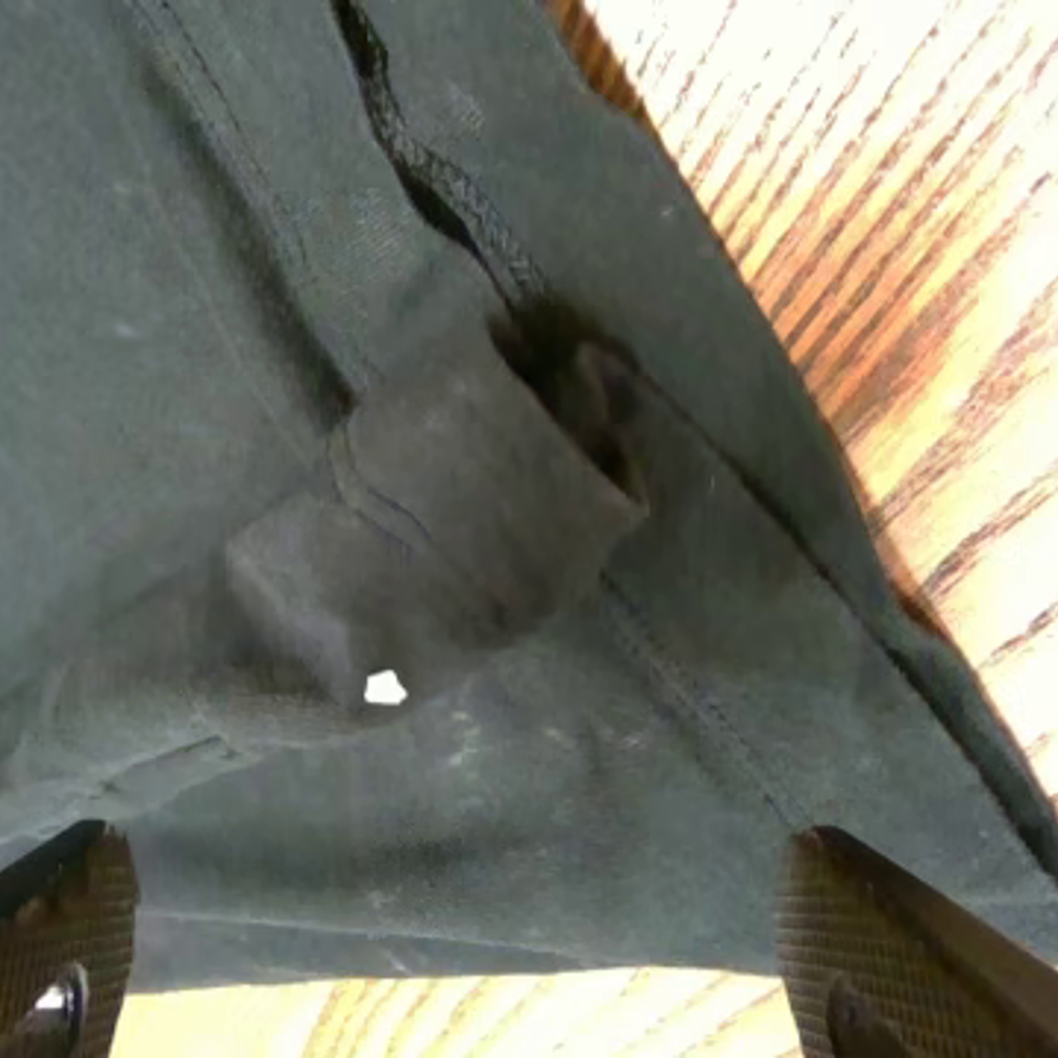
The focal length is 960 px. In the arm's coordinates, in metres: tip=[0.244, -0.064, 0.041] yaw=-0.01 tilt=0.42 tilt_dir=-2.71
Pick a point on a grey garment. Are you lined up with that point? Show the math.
Grey garment: at (157, 365)
Going straight down, the gripper lands at: (574, 617)
Error right in the image ≈ -0.070 m
Error up in the image ≈ 0.020 m
Image right, in the arm's axes = (cos(yaw), sin(yaw)) = (cos(-0.01), sin(-0.01)) = (1.000, -0.010)
Image up, in the arm's axes = (-sin(yaw), cos(yaw)) = (0.010, 1.000)
Move = error right · image right + error up · image up = -0.070 · (1.000, -0.010) + 0.020 · (0.010, 1.000) = (-0.070, 0.021) m
Goal = tip + move = (0.244, -0.064) + (-0.070, 0.021) = (0.174, -0.043) m
Length of the move = √((-0.070)² + 0.021²) = 0.073 m
Lined up (within 0.02 m)? 0.073 ≥ 0.02, so no
